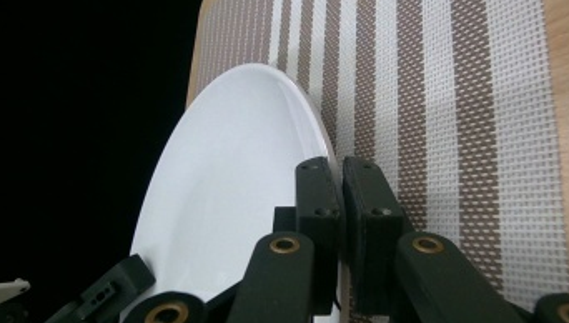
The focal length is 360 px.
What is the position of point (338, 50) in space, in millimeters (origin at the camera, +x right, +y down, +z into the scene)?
(25, -51, 165)

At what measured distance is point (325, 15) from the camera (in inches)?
7.09

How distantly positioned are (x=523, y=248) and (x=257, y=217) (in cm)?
12.4

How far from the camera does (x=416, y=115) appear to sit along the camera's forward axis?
0.394 ft

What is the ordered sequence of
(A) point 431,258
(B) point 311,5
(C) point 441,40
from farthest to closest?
1. (B) point 311,5
2. (C) point 441,40
3. (A) point 431,258

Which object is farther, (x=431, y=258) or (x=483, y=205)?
(x=483, y=205)

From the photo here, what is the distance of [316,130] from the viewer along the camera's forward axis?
0.11 metres

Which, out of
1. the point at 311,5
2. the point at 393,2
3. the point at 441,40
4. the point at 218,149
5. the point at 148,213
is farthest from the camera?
the point at 148,213

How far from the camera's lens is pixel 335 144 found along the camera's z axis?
6.09 inches

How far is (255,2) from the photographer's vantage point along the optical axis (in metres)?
0.26

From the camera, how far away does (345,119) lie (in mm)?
152

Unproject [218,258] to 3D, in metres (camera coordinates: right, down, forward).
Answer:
(-0.037, 0.055, 0.205)

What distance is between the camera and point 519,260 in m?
0.09

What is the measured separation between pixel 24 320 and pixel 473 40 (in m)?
0.33

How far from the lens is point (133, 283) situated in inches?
8.81

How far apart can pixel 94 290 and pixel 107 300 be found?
12mm

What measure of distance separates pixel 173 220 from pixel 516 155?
20.5 centimetres

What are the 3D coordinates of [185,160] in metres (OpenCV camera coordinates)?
(-0.065, 0.000, 0.242)

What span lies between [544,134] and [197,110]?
18.4 cm

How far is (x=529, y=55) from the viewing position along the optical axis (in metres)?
0.09

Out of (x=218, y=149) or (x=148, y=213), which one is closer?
(x=218, y=149)

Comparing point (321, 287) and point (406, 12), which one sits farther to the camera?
point (406, 12)
